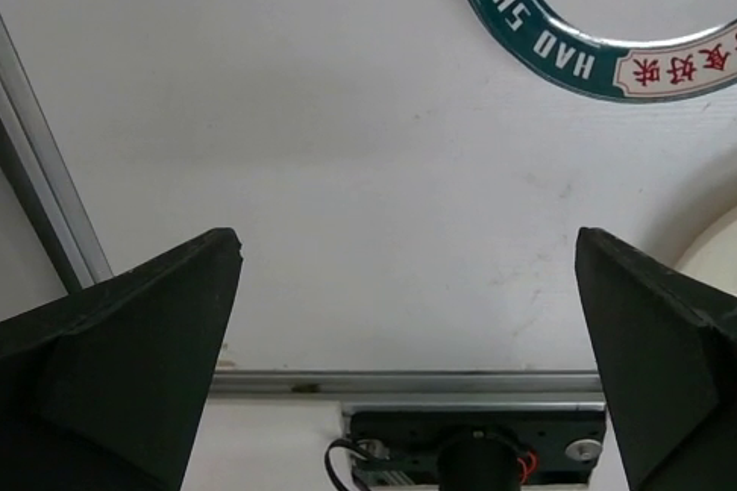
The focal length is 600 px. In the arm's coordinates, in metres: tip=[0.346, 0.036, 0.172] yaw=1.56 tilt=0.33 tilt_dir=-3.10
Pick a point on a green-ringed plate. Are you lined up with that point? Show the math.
Green-ringed plate: at (558, 56)
Where the gripper would land: (419, 32)
Gap right in the image ≈ 0.064 m
Gap up in the image ≈ -0.006 m
Image right, in the arm's axes = (cos(yaw), sin(yaw)) = (cos(1.56), sin(1.56)) = (0.011, 1.000)
Image up, in the arm's axes = (-sin(yaw), cos(yaw)) = (-1.000, 0.011)
Move = gap right × image right + gap up × image up = 0.064 × (0.011, 1.000) + (-0.006) × (-1.000, 0.011) = (0.007, 0.064) m
Target = tip + move = (0.346, 0.036) + (0.007, 0.064) = (0.353, 0.100) m
Distance to move = √(0.007² + 0.064²) = 0.064 m
Lined up (within 0.02 m)? 0.064 ≥ 0.02, so no
